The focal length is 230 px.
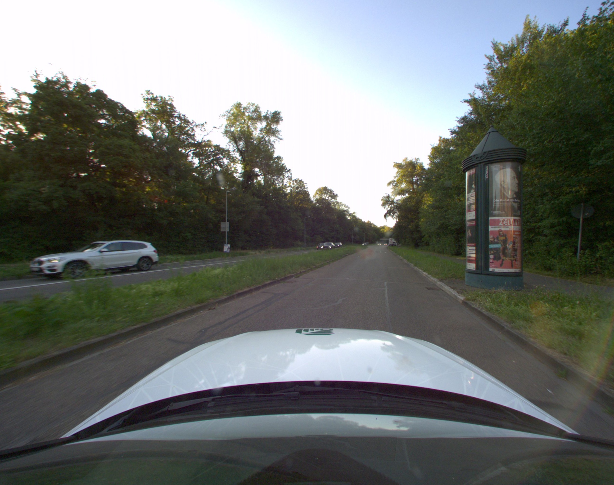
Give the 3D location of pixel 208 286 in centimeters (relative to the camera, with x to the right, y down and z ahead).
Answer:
(-293, 129, 656)

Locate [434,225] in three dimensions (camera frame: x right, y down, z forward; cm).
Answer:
(1564, -200, 2923)

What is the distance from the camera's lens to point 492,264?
7.33 m

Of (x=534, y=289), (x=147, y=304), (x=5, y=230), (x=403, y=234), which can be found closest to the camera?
(x=147, y=304)

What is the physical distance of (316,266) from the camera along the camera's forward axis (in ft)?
48.6

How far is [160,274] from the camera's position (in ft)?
37.3

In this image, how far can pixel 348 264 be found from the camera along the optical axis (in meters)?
16.7

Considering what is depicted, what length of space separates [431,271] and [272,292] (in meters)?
8.26

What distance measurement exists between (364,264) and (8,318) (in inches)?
608

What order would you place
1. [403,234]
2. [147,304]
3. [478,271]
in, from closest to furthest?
[147,304], [478,271], [403,234]

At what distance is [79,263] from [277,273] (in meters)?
8.61

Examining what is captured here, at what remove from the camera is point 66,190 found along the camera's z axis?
14930mm

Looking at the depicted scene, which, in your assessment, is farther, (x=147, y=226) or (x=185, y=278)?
(x=147, y=226)

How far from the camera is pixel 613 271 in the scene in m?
8.22

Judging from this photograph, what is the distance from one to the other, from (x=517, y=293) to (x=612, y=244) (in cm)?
713

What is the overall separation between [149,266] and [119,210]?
10.5 meters

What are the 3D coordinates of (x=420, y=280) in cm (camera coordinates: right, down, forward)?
(471, 166, 996)

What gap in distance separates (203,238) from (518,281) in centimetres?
2815

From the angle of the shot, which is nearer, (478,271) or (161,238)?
(478,271)

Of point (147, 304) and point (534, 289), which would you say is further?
point (534, 289)

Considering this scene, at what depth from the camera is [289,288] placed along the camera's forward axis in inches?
314

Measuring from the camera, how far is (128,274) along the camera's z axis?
10.9 metres

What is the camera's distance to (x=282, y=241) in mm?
49422
